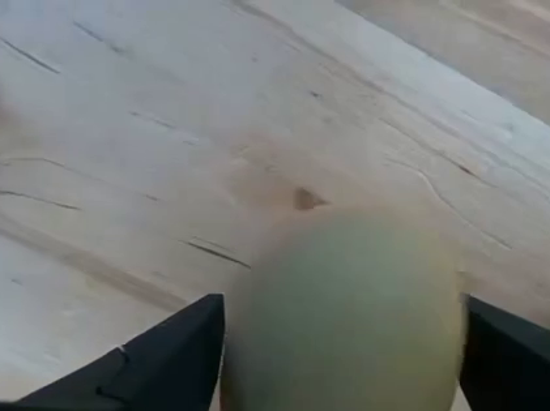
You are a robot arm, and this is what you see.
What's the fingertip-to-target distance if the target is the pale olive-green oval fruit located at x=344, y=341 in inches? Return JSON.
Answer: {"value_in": 1.1}
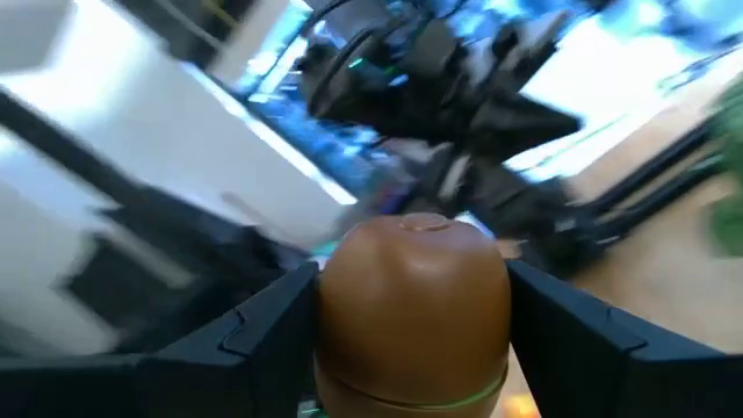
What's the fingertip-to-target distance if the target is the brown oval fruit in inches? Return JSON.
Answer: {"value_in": 1.1}
